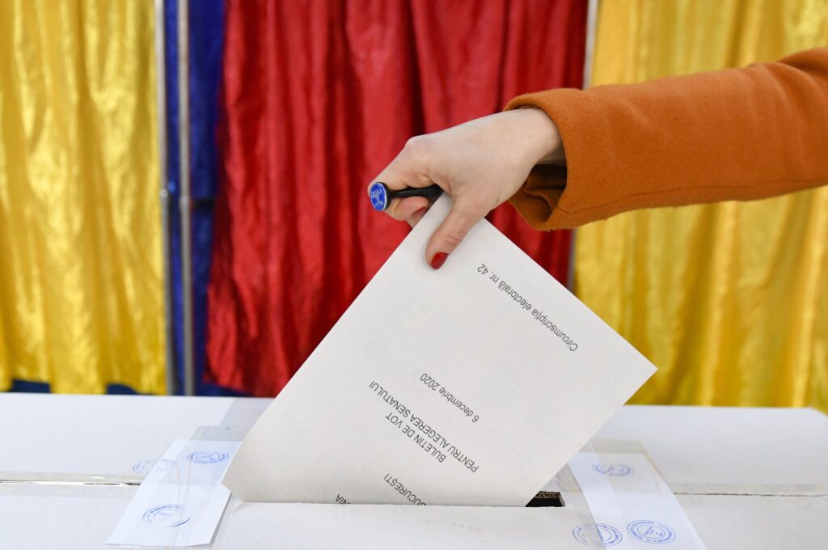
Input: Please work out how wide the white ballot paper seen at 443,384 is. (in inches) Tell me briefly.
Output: Maybe 8.1 in.
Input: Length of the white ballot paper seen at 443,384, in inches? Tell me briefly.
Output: About 12.4 in.
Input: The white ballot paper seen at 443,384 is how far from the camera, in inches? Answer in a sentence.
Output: Its depth is about 31.4 in.
